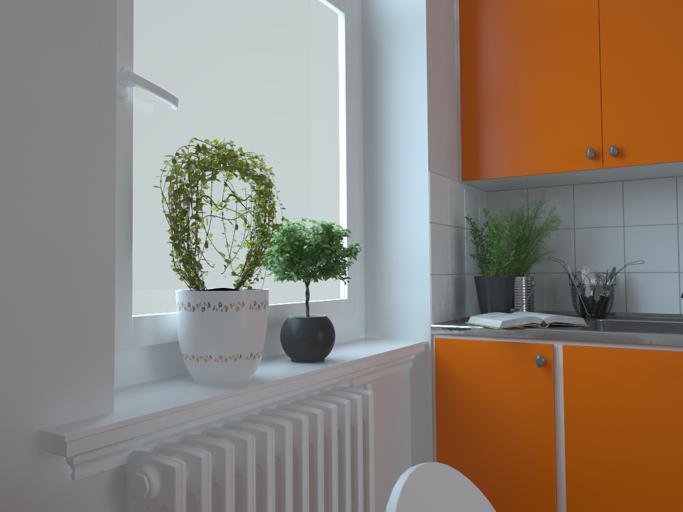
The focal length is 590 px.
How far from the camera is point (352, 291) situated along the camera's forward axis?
2121 mm

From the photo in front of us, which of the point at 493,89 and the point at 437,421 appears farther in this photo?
the point at 493,89

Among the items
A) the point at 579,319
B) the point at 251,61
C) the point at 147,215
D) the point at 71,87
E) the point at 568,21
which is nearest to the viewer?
the point at 71,87

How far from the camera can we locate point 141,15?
1.36 metres

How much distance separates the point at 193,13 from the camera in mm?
1498

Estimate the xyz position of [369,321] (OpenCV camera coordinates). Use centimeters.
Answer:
(17, 27, 223)

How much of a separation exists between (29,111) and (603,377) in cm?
169

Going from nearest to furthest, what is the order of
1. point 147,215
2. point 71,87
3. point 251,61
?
point 71,87 → point 147,215 → point 251,61

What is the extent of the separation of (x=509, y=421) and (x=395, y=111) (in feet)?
3.81

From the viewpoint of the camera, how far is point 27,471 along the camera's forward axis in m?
0.92

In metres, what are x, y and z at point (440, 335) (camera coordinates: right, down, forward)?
(0.41, 0.31, 2.09)

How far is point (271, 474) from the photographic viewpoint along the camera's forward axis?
1.22 metres

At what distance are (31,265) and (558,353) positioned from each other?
1564 mm

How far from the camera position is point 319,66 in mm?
1998

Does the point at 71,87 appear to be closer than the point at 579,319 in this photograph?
Yes

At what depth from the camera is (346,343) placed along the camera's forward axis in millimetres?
2047

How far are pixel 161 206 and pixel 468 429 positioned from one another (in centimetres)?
129

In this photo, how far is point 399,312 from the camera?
2167 mm

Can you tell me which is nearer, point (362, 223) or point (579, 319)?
point (579, 319)

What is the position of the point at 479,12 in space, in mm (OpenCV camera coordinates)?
(622, -946, 2357)

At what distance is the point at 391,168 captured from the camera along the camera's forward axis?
2.20 meters

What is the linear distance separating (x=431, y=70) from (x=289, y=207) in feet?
2.67

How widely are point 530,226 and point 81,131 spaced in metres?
1.82
